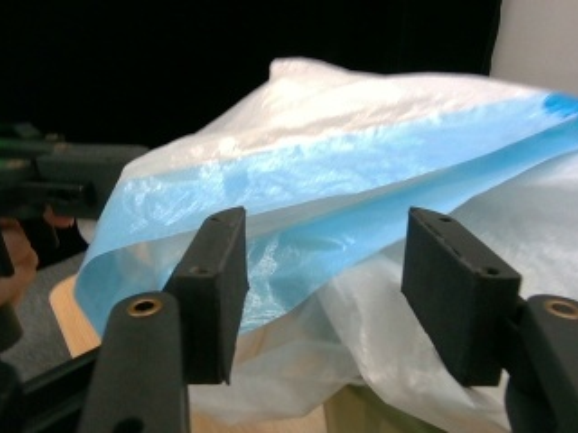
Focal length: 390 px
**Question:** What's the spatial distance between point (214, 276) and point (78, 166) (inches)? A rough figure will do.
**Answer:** 4

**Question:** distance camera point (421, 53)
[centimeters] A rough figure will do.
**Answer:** 152

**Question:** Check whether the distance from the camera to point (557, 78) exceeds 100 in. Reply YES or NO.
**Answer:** NO

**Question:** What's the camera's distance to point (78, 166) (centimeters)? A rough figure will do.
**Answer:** 14

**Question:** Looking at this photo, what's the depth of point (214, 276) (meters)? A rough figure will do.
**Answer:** 0.07

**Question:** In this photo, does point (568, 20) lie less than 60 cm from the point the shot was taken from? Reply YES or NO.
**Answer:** NO

